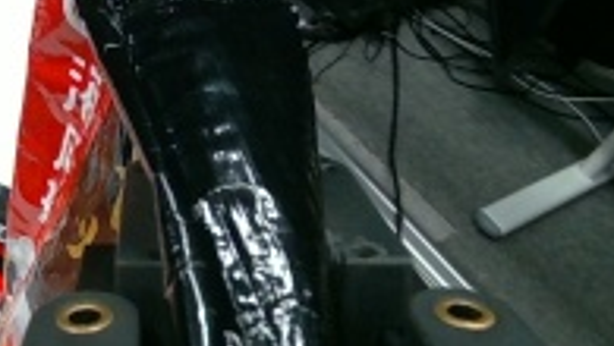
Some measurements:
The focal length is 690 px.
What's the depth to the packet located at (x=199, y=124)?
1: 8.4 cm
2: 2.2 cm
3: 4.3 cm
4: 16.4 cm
1
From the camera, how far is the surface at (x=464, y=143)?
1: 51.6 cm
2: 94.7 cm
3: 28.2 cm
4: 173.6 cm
4
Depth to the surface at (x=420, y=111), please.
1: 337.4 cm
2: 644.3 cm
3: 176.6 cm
3
